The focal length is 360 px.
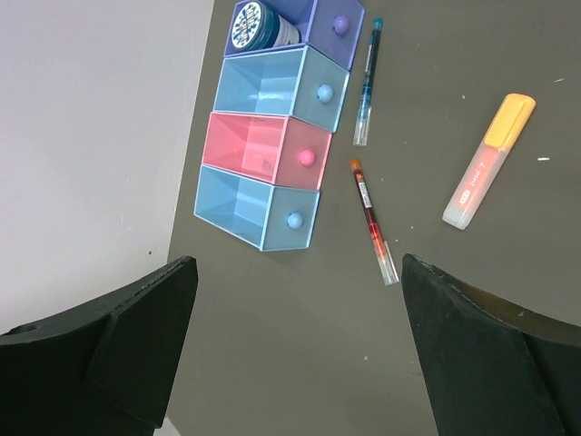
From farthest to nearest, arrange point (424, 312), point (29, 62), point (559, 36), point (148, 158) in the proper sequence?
point (148, 158) → point (29, 62) → point (559, 36) → point (424, 312)

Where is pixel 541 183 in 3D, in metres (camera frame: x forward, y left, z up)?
(0.277, -0.195, 0.028)

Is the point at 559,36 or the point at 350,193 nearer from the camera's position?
the point at 559,36

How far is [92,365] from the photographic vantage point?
7.7 centimetres

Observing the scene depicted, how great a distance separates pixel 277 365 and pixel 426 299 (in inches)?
15.47

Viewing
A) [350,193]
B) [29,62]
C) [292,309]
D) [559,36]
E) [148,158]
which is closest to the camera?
[559,36]

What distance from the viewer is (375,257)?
0.38 metres

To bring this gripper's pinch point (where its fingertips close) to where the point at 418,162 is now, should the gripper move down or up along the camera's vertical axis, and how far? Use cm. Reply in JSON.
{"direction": "up", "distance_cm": 7.5}

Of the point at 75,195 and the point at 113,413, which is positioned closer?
the point at 113,413

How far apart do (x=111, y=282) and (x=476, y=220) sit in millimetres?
612

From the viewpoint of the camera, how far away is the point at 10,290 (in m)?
0.54

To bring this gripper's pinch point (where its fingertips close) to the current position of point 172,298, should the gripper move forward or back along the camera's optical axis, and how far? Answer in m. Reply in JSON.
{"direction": "back", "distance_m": 0.026}

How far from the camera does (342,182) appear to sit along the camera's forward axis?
41.5cm

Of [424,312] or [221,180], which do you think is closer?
[424,312]

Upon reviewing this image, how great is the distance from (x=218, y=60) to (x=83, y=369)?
2.117ft

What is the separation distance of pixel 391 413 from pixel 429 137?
0.28m

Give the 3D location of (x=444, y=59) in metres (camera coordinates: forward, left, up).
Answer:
(0.339, -0.144, 0.153)

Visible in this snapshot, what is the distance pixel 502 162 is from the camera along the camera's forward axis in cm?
29.2

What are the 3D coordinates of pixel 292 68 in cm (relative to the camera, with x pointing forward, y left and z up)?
(44.3, 0.3, 18.8)

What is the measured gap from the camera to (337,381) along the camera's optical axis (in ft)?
1.31

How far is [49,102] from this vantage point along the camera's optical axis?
522 millimetres

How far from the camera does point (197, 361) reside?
0.61m

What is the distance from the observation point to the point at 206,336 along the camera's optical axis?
0.59 m

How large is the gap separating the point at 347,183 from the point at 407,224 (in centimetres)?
9.0

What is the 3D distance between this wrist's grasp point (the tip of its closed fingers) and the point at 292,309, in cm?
32.3

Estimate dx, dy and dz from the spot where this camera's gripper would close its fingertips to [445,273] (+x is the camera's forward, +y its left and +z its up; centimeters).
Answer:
(-3.0, -5.0, 0.0)

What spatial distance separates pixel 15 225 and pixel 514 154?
2.135 ft
